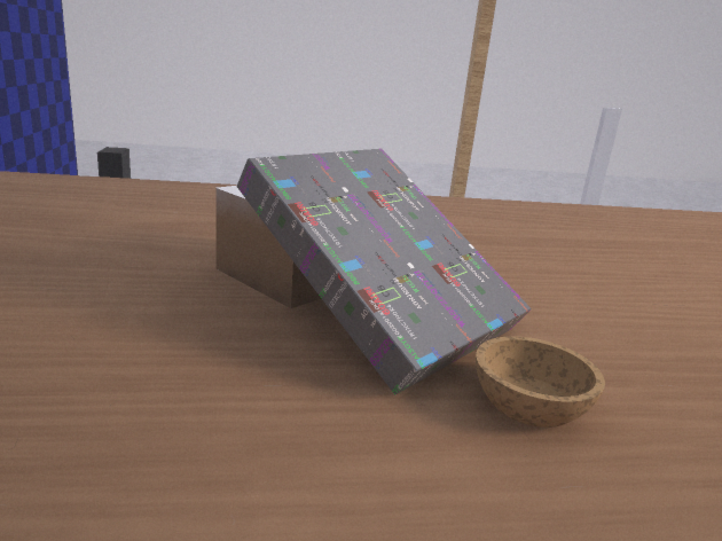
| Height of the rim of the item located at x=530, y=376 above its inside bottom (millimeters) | 16 |
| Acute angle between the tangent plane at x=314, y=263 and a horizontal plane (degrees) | 90 |
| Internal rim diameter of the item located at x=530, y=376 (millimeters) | 46 |
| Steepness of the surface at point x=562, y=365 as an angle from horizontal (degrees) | 71 |
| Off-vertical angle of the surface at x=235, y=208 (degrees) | 0 |
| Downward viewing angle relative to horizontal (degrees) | 21 |
